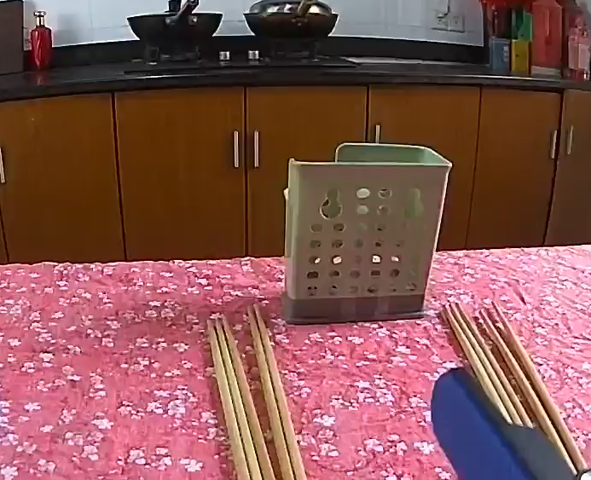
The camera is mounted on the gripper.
Is it point (174, 196) or point (440, 172) that's closer to the camera? Tell me briefly. -> Closer: point (440, 172)
Tell me how far into the scene point (309, 145) sits, measured from the camera. Tell me briefly. -> Approximately 1.58 m.
how far point (174, 196) from point (254, 443)
Tell me briefly. -> About 1.30 m apart.
Estimate the camera's range to point (569, 416). Answer in a sentence. -> It's about 0.34 m away.
I'd like the distance from the camera to point (502, 237). Tell me briefly. -> Somewhere near 1.89 m.
I'm wondering how far point (437, 39) is from point (309, 145). Answer in a sentence. -> That's roughly 1.00 m.
Give the 3D distance separating point (569, 416) and point (440, 172). Tell me briefly. -> Roughly 0.22 m.
Which of these is closer to the viewer: point (254, 443) or point (437, 39)? Answer in a sentence. -> Point (254, 443) is closer to the camera.
